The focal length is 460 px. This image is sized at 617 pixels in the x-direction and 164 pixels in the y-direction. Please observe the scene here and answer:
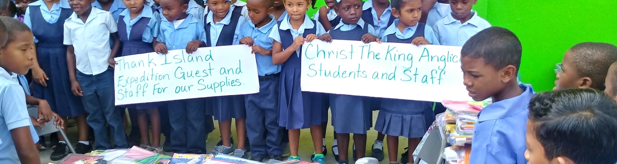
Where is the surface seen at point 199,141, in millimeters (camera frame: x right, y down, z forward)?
(-910, 495, 3823)

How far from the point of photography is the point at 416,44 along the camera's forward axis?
3081 millimetres

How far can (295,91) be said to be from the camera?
11.1 feet

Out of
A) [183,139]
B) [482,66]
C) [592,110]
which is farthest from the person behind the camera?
[183,139]

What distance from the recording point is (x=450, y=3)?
3.25 meters

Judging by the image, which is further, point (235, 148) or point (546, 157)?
point (235, 148)

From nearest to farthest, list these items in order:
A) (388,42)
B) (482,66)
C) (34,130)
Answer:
(482,66)
(34,130)
(388,42)

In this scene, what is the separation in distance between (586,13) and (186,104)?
3466 mm

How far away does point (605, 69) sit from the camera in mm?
2131

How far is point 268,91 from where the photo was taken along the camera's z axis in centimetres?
346

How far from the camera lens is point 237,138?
4.18 meters

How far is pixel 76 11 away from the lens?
3518 millimetres

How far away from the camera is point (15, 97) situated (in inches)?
83.1

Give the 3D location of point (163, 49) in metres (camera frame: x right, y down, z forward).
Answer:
(-1.08, -0.24, 3.44)

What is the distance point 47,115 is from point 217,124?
205 centimetres

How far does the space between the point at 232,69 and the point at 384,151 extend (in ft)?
4.95

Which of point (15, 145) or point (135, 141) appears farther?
point (135, 141)

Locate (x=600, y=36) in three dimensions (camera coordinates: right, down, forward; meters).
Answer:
(2.49, -0.39, 3.96)

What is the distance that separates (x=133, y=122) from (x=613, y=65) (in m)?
3.62

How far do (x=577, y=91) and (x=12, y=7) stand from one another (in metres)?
4.02

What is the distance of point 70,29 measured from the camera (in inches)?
140

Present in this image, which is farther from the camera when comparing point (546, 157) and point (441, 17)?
point (441, 17)

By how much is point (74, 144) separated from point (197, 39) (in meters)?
1.70
